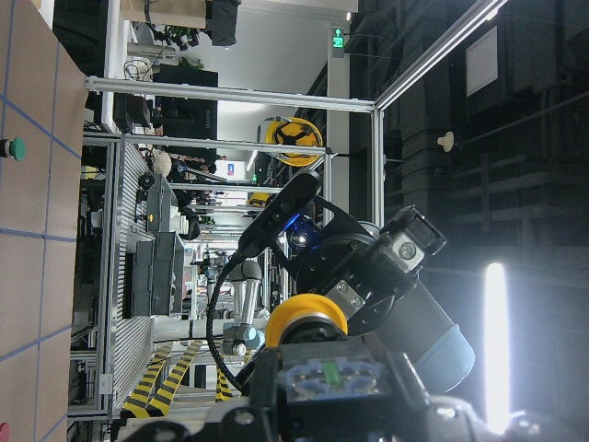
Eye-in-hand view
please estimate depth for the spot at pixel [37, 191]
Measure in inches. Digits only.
37.2
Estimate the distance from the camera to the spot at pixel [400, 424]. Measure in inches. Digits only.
5.0
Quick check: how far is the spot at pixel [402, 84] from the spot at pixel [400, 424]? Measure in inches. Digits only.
46.3
